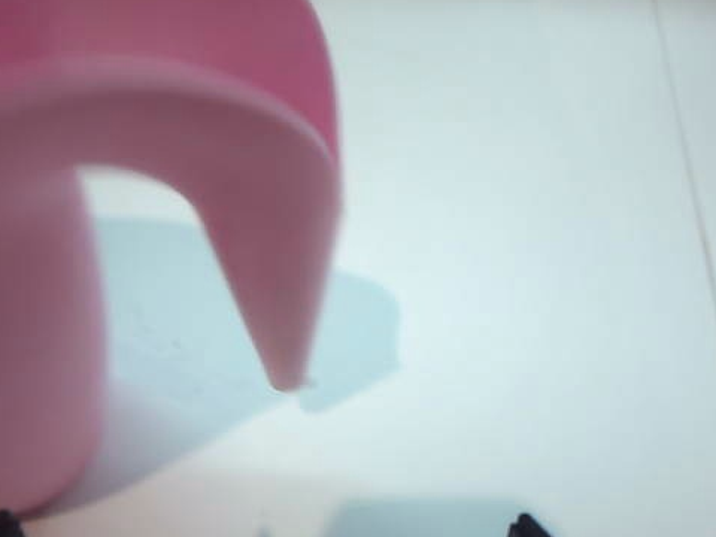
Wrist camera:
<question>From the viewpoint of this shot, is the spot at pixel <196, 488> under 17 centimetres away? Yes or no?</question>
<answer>No</answer>
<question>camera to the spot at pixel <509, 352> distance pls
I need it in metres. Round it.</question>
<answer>0.30 metres</answer>
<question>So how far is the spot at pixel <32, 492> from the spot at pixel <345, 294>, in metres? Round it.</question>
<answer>0.15 metres</answer>
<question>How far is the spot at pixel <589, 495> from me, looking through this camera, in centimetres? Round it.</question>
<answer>27 centimetres</answer>
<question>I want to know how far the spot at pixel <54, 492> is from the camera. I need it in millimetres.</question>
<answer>260 millimetres</answer>
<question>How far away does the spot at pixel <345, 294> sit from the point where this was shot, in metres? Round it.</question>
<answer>0.32 metres</answer>
